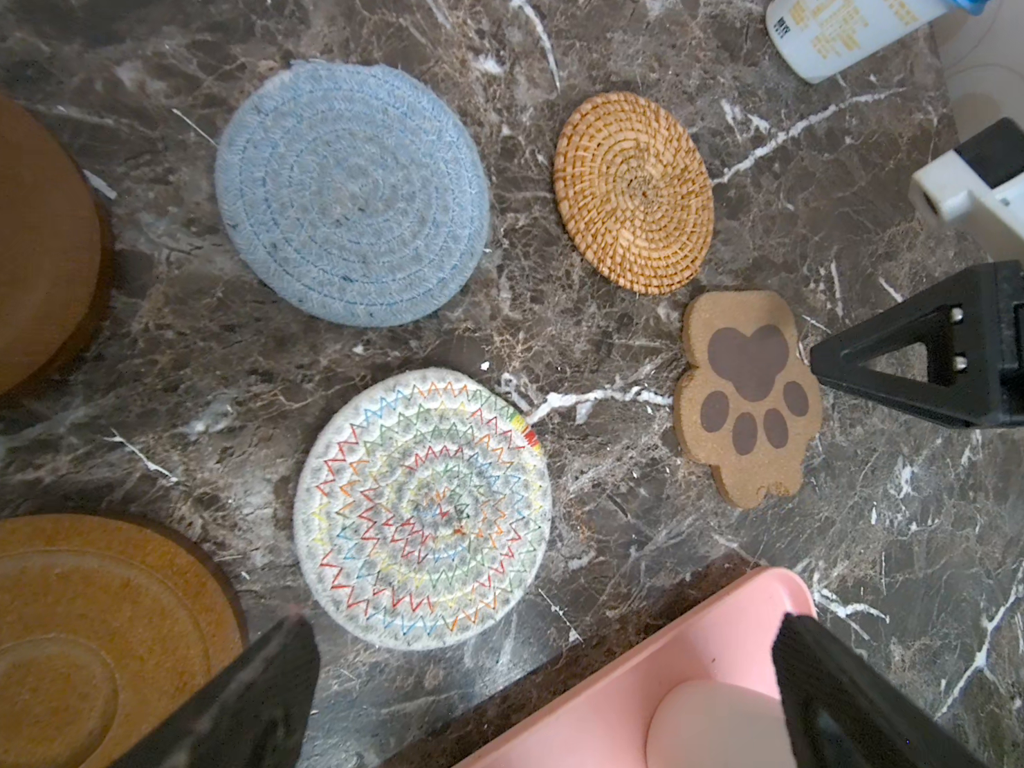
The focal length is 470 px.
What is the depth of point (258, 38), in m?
0.19
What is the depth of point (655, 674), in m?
0.24
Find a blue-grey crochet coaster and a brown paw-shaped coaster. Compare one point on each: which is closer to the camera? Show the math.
Blue-grey crochet coaster: at (353, 187), depth ≈ 19.2 cm
Brown paw-shaped coaster: at (749, 394), depth ≈ 28.0 cm
Comparison: 19.2 < 28.0
Answer: blue-grey crochet coaster
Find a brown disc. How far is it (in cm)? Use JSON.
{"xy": [25, 233], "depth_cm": 14.5}
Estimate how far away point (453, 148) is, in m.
0.21
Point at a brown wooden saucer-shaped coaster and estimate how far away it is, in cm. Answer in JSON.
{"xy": [629, 169], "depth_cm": 25.6}
